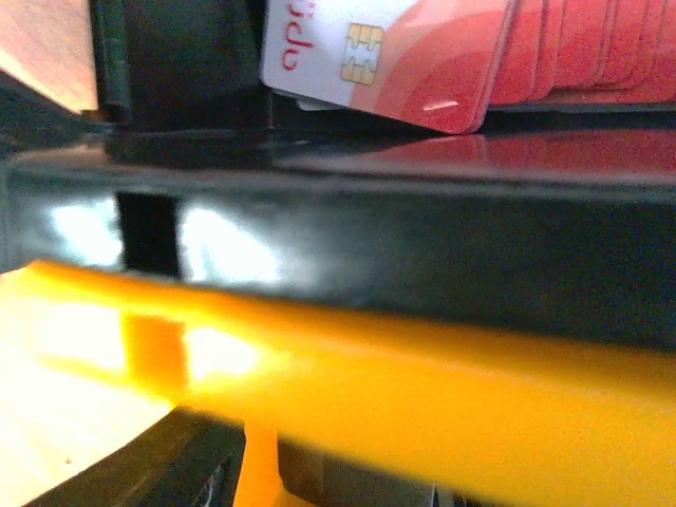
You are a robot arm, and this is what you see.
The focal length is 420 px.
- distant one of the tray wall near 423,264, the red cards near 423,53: red cards
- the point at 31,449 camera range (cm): 19.8
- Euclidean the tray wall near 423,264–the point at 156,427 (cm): 6.2
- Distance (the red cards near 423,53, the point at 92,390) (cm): 17.7
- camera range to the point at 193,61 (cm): 8.3
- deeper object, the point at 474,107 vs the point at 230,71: point at 230,71
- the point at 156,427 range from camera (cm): 6.9
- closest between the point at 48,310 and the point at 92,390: point at 48,310
